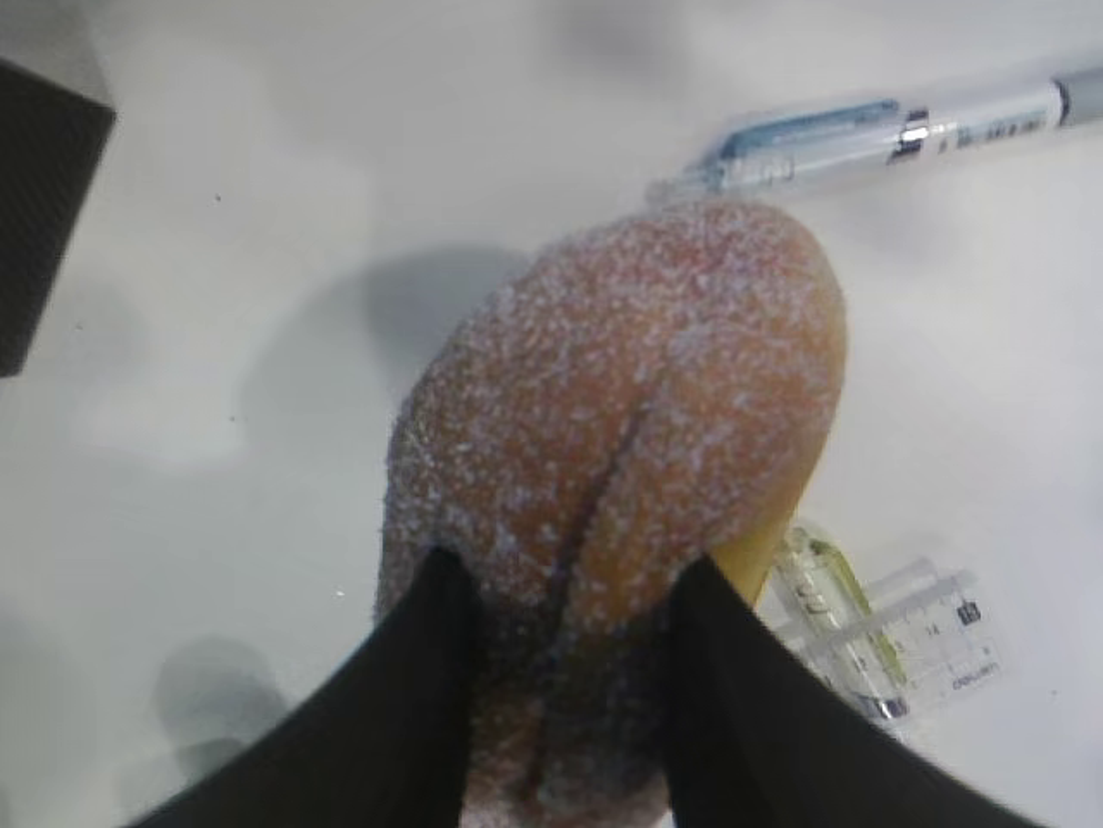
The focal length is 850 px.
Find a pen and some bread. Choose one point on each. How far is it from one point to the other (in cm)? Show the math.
Pen: at (883, 133), depth ≈ 20.3 cm
Bread: at (623, 421), depth ≈ 9.9 cm
Gap across the image ≈ 9.5 cm
Depth gap = 20.3 − 9.9 = 10.4 cm
Straight-line distance = √(gap across the image² + depth gap²) = √(9.5² + 10.4²) = 14.1 cm
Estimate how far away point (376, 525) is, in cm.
22.0
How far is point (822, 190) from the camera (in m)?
0.211
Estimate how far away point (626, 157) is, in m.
0.210
